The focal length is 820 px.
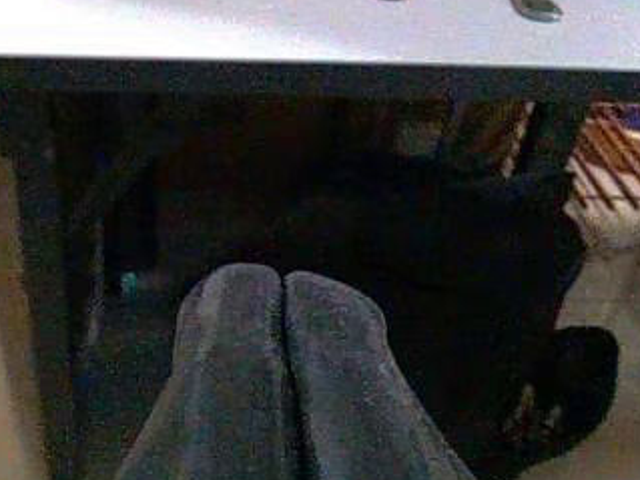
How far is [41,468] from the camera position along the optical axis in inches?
30.64

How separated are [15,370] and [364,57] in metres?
0.46

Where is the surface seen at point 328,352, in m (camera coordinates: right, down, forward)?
(0.001, 0.011, 0.078)

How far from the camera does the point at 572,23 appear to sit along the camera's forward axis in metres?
0.42

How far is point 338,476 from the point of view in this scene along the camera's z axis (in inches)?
2.54

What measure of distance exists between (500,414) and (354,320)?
3.159 ft

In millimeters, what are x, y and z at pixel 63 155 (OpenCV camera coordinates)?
(-136, -45, 422)

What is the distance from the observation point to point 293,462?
6.7 cm

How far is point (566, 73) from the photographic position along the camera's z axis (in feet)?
1.25

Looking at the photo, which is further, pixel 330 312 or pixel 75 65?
pixel 75 65

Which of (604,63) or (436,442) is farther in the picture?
(604,63)

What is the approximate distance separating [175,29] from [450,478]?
330 millimetres

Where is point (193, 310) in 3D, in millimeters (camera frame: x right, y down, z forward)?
(-14, 8, 92)

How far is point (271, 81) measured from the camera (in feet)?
1.17

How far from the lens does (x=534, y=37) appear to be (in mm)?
402

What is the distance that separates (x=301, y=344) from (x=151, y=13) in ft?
1.08

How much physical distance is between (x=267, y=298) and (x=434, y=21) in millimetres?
339

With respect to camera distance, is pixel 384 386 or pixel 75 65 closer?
pixel 384 386

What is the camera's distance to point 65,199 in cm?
43.9

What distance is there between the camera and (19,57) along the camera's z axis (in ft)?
1.09

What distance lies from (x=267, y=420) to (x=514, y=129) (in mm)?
1333
